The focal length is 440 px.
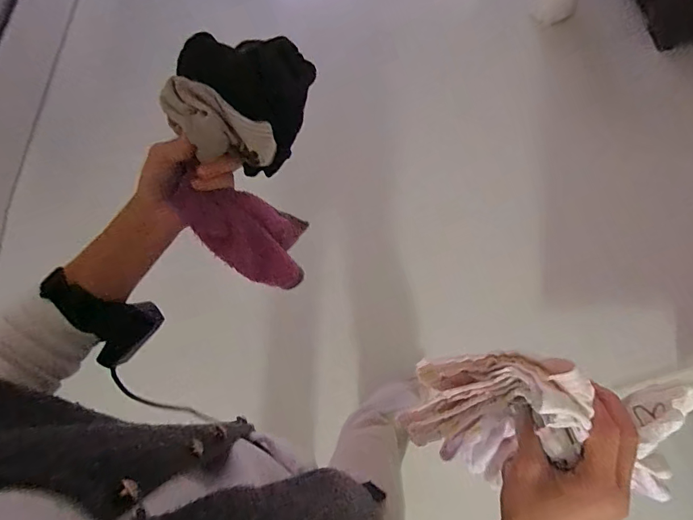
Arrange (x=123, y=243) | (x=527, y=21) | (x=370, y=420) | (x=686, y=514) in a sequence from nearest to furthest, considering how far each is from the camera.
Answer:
(x=123, y=243) → (x=370, y=420) → (x=686, y=514) → (x=527, y=21)

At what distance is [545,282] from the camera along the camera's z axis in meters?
1.658

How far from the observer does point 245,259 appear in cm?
46.2

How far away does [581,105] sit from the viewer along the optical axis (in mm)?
1716

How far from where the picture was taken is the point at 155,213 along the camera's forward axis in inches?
16.44

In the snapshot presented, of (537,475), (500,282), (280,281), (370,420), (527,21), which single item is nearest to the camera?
(537,475)

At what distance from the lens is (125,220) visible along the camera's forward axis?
0.417 m

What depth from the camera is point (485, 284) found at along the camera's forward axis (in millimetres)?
1798

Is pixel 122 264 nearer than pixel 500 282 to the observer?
Yes

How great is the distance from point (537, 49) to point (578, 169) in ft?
1.966

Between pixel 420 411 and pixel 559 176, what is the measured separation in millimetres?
1558

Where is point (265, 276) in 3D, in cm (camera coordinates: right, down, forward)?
(-9.0, 1.9, 49.0)

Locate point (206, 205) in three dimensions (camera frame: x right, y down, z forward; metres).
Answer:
(-0.133, -0.052, 0.417)

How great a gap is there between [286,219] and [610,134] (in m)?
1.607

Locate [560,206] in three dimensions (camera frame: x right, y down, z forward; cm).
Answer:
(82.8, -20.7, 169.3)

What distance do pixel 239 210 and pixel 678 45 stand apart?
200.8 centimetres

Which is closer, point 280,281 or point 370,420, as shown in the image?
point 280,281

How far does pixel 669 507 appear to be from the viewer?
125.6 cm

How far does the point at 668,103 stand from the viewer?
156.5 cm

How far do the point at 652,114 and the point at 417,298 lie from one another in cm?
108.9

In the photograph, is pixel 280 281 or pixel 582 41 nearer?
pixel 280 281

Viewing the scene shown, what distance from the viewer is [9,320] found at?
398mm

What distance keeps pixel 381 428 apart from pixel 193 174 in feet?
2.196
